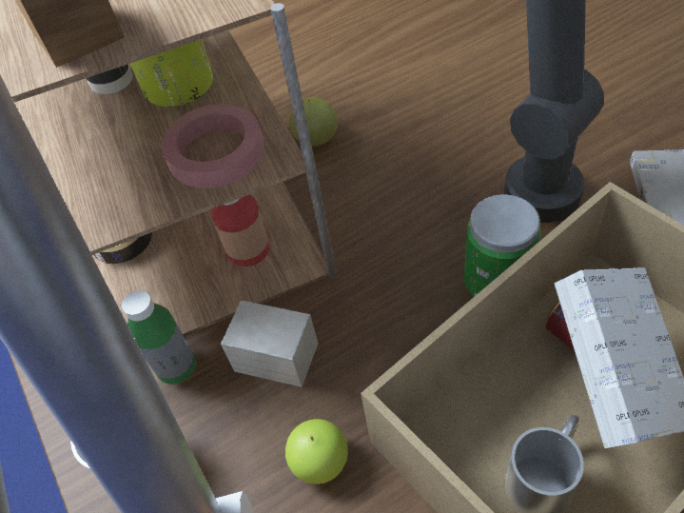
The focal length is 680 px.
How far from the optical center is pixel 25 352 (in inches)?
14.48

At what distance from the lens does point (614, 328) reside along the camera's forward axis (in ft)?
2.089

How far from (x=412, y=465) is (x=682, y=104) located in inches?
27.82

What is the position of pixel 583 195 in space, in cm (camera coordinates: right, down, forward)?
(32.8, -8.3, 91.3)

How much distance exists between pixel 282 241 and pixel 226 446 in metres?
0.288

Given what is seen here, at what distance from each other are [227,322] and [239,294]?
0.130 feet

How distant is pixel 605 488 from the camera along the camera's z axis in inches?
26.52

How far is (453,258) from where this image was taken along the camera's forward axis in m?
0.873

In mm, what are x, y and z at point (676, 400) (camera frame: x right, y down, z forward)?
(319, 137, 638)

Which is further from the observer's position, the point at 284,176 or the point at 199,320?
the point at 199,320

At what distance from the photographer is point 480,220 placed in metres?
0.753

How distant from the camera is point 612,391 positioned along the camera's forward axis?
2.028 feet

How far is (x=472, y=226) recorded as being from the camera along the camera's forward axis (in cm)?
75.0

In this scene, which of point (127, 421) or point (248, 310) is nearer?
point (127, 421)

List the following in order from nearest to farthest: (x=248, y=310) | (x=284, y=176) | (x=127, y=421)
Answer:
(x=127, y=421), (x=284, y=176), (x=248, y=310)

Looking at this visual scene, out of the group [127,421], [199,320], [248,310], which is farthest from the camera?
[199,320]

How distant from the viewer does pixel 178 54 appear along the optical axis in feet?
2.488

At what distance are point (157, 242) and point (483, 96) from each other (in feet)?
1.783

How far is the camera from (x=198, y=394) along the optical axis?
0.794 meters

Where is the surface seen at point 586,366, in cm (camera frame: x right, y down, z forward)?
(23.5, 10.6, 64.4)

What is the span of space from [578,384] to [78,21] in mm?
610

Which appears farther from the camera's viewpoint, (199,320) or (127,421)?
(199,320)

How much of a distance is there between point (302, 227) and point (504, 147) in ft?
1.057
